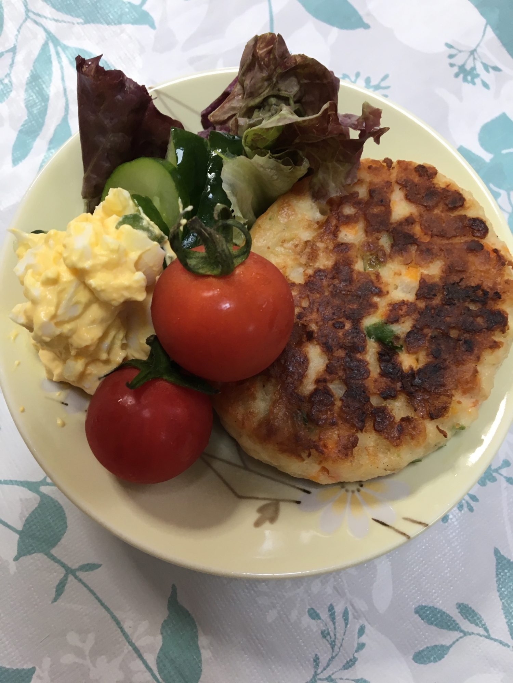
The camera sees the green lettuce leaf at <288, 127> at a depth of eighteen centimetres.
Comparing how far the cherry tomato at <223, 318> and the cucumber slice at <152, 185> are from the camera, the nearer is the cherry tomato.
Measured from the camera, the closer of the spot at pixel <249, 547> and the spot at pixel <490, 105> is the spot at pixel <249, 547>.
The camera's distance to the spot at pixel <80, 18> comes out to twenty-five centimetres.
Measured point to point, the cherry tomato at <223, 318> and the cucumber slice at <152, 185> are six centimetres apart.
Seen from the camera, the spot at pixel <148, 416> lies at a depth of sixteen centimetres.
